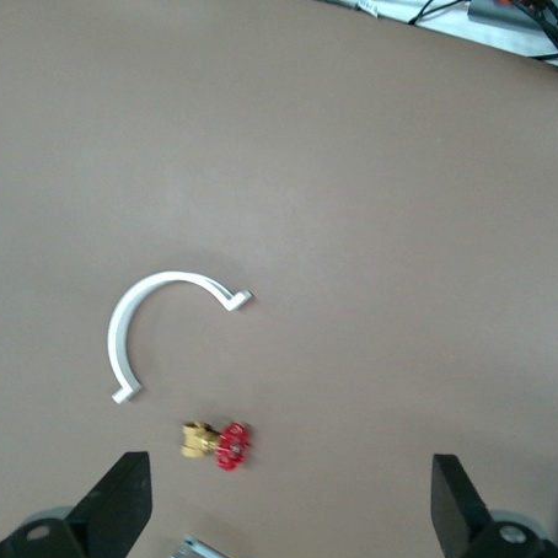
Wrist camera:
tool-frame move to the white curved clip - left: 19.6 cm, up: 4.2 cm, forward: 39.1 cm
